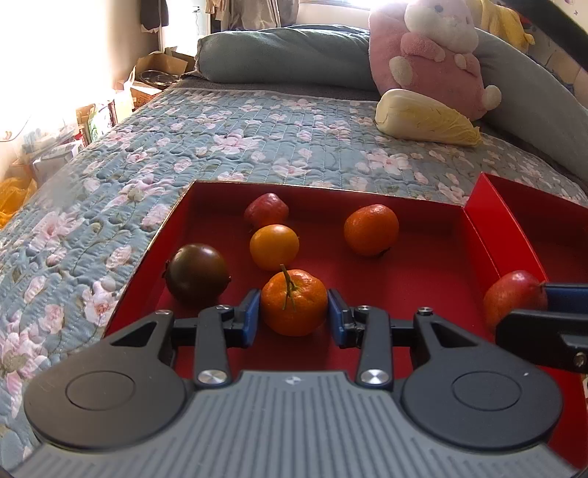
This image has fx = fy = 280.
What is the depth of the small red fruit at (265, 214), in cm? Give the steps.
True span ≈ 3.0 cm
Edge pixels: (253, 227), (281, 199)
Span in pixels = √((281 - 253)² + (227 - 199)²) = 40 px
Distance = focal length · true span / span in pixels = 280 · 3.0 / 40 = 21.0 cm
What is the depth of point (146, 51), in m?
1.524
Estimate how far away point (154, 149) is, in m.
0.325
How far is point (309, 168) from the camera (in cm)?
30.6
